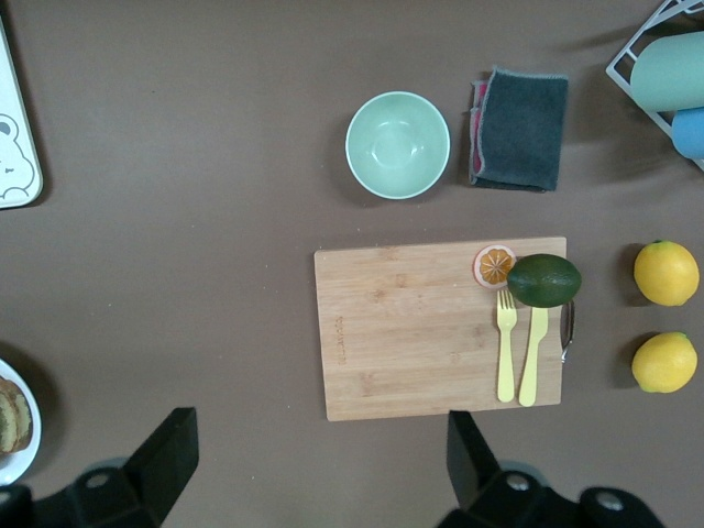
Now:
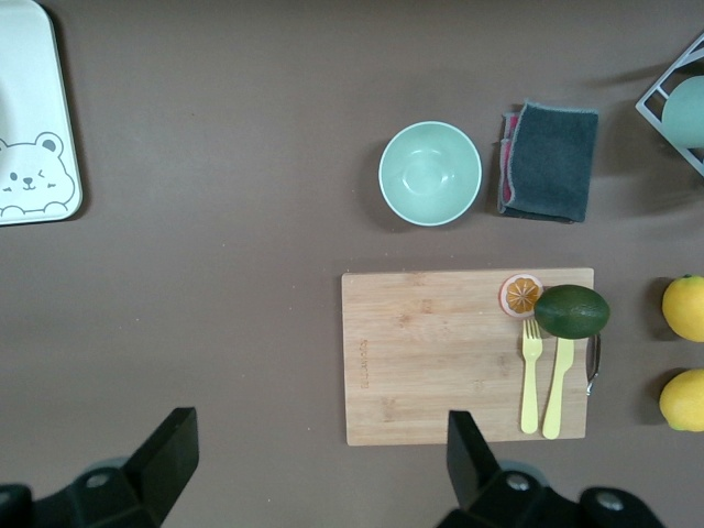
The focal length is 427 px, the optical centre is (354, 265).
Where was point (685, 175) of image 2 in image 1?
[656, 139]
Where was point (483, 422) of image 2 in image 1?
[460, 393]
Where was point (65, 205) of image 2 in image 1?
[25, 190]
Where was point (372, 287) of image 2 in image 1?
[345, 263]
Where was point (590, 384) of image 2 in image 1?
[564, 351]
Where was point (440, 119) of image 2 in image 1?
[407, 89]
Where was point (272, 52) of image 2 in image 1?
[231, 23]
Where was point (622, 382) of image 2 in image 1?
[595, 348]
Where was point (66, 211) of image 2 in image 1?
[27, 197]
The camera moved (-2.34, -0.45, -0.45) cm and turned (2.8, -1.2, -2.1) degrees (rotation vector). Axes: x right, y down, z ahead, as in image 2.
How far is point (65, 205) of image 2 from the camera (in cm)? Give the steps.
Match in image 1: (25, 190)
Lens distortion: small
With the camera's turn undone = (25, 190) rotated by (-2.8, 1.2, 2.1) degrees = (44, 201)
Disparity in x = 44 - 65 = -21 px
Pixels from centre = 44 - 354 = -310 px
Depth = (focal length · move right - pixels from centre · move ahead) / disparity = (427 · (-2.34) - (-310) · (-0.45)) / (-21) = (-999.18 - 139.5) / (-21) = -1138.68 / (-21) = 54.2 cm
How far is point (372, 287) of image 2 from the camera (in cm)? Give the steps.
Match in image 1: (345, 263)
Lens distortion: small
With the camera's turn undone = (345, 263) rotated by (-2.8, 1.2, 2.1) degrees = (354, 284)
Disparity in x = 354 - 372 = -18 px
Pixels from centre = 354 - 354 = 0 px
Depth = (focal length · move right - pixels from centre · move ahead) / disparity = (427 · (-2.34) - 0 · (-0.45)) / (-18) = (-999.18 - 0) / (-18) = -999.18 / (-18) = 55.5 cm
